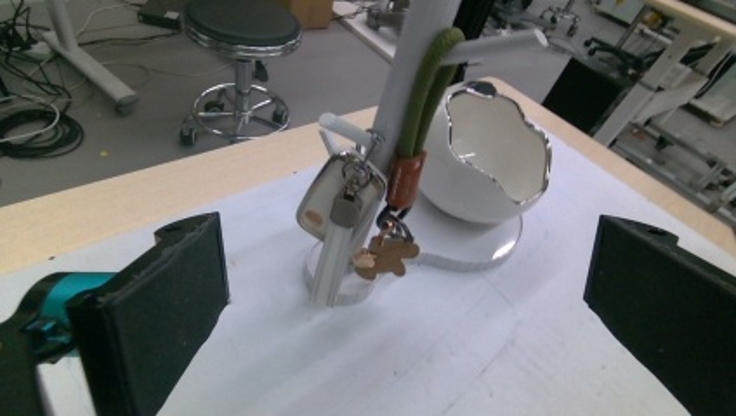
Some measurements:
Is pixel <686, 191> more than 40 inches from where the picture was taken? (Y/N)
Y
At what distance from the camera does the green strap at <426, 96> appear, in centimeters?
17.5 centimeters.
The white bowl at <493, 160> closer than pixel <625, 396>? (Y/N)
N
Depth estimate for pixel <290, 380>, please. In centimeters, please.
Somewhere near 23.8 centimeters.
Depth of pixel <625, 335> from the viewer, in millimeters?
I'd say 83 millimeters.
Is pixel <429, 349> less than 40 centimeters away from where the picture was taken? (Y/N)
Y
